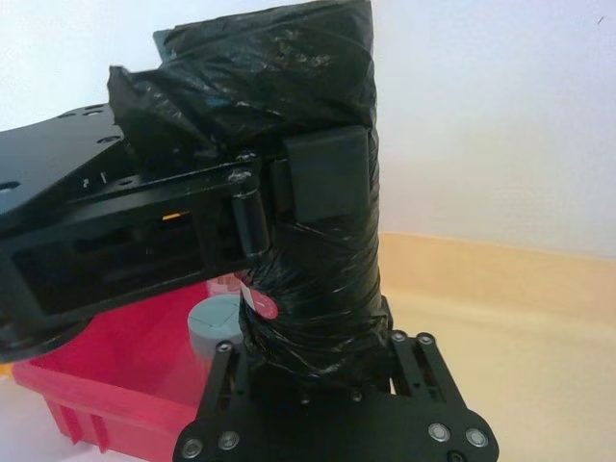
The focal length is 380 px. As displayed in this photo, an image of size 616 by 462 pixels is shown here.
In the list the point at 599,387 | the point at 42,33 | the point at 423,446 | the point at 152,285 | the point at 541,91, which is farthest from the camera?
the point at 42,33

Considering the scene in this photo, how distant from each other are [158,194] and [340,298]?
65 mm

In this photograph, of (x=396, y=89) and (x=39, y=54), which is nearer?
(x=396, y=89)

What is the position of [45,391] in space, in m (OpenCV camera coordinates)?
(-0.160, 0.097, 0.227)

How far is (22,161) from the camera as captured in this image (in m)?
0.08

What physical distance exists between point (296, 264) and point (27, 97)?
0.65m

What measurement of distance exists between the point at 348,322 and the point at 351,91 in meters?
0.07

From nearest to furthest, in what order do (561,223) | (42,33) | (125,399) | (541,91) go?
1. (125,399)
2. (541,91)
3. (561,223)
4. (42,33)

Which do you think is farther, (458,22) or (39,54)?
(39,54)

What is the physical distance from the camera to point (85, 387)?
22.6cm

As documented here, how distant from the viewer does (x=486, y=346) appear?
0.35m

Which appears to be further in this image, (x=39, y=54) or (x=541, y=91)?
(x=39, y=54)

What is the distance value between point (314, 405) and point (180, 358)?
259 mm

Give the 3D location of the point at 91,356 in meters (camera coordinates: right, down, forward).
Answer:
(-0.170, 0.098, 0.293)

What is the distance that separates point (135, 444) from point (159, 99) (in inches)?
9.92

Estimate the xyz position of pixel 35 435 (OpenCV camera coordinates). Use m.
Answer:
(-0.198, 0.148, 0.271)

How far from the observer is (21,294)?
60mm

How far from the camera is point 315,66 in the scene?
0.08m

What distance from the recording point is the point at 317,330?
11.8cm

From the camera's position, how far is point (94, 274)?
6.6 cm

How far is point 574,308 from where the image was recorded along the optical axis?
1.207ft

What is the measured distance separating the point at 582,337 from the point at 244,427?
383 millimetres

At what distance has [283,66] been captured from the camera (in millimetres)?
83
